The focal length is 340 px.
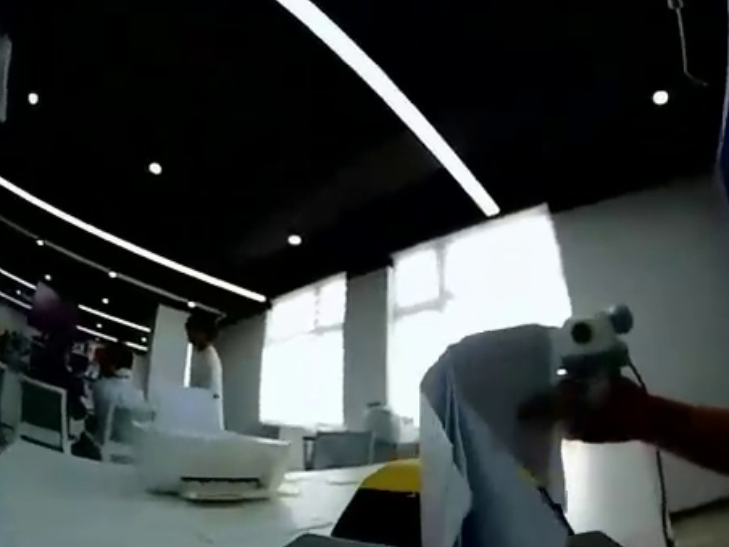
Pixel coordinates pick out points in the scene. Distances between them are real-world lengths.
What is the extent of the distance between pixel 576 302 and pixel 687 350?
929 mm

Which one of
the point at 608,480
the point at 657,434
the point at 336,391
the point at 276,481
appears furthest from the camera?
the point at 336,391

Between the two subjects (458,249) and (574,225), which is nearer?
(574,225)

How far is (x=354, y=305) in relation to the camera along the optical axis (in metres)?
3.760

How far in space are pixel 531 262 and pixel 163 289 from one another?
211.56 inches

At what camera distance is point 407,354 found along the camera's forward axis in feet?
10.161

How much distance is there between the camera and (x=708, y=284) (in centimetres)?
139.8

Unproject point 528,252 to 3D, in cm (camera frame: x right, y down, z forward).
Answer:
(133.6, -18.8, 257.1)

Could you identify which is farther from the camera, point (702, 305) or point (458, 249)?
point (458, 249)

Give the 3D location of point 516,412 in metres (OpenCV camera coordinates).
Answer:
(0.112, 0.106, 0.224)

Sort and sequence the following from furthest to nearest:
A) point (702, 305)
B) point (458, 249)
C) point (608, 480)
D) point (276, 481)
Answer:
1. point (458, 249)
2. point (702, 305)
3. point (276, 481)
4. point (608, 480)

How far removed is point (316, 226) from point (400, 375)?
5.882 ft

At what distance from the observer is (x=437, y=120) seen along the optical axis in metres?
2.317

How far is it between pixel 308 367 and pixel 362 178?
2298mm

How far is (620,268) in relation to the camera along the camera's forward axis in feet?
6.403

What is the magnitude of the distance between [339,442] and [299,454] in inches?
65.18

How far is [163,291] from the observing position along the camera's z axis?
4.953 metres

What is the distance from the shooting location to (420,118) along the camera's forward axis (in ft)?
6.050

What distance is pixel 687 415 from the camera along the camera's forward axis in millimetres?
222

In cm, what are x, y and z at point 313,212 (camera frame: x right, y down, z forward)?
(-54.0, -63.0, 347.8)

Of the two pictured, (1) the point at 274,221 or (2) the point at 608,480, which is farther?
(1) the point at 274,221

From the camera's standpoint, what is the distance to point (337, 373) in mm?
3616

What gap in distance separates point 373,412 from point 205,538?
223.2cm
